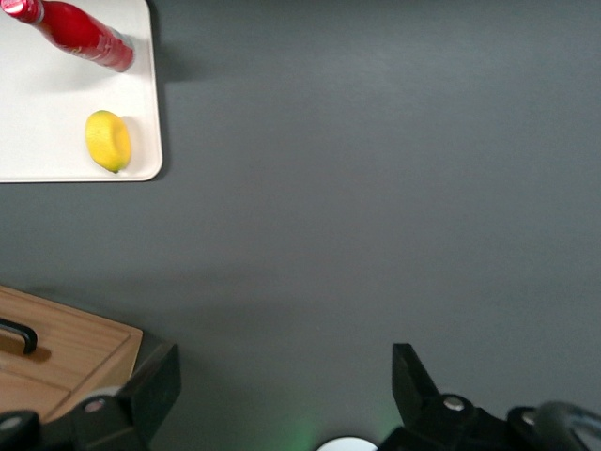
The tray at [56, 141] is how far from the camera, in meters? 0.541m
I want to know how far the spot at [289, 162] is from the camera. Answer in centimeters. 54.9cm
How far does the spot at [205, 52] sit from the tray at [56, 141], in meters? 0.262m
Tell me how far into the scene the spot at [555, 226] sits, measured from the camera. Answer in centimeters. 56.8cm
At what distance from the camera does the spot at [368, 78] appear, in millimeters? 525mm
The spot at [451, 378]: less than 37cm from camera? no
